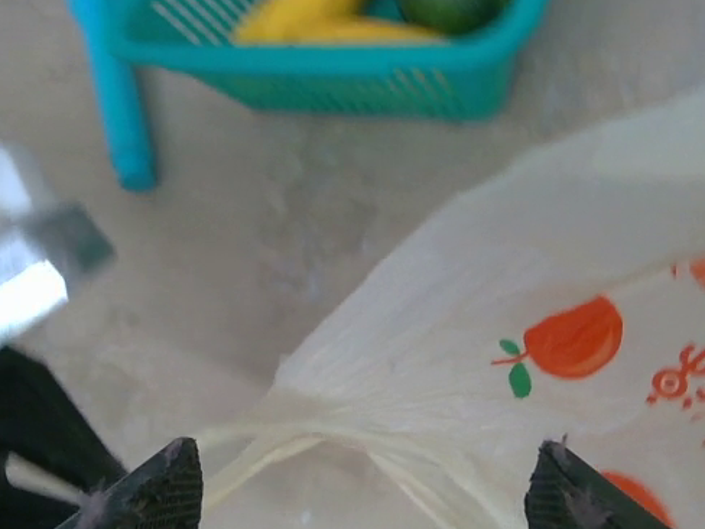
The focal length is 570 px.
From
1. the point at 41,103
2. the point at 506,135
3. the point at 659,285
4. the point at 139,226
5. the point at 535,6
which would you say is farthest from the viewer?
the point at 41,103

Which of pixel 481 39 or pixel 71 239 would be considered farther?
pixel 481 39

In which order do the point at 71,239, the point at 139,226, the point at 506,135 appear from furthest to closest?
the point at 139,226, the point at 506,135, the point at 71,239

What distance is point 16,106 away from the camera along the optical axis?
55.4 centimetres

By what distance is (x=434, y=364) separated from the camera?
0.992ft

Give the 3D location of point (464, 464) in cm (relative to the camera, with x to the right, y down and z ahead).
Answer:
(5.7, 10.1, 28.3)

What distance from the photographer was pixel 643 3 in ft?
1.133

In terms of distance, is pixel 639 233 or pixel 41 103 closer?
pixel 639 233

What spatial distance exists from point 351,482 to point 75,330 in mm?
245

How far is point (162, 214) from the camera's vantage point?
0.432 meters

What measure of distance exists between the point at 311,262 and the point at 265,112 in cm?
13.3

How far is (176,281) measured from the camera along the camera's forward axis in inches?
15.90

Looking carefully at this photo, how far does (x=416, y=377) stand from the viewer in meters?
0.302

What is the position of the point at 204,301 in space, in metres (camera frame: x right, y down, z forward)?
(-0.100, 0.025, 0.388)

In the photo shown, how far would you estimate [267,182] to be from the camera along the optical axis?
0.404 meters

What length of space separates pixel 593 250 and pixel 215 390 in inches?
9.43

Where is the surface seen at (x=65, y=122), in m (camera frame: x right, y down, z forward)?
(-0.257, -0.127, 0.516)

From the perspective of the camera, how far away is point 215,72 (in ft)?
1.052

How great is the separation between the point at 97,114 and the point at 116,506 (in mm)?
498

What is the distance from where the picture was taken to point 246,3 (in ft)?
1.407

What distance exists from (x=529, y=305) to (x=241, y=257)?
0.193 metres

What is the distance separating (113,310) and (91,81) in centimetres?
23.5

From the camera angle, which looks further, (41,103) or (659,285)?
(41,103)
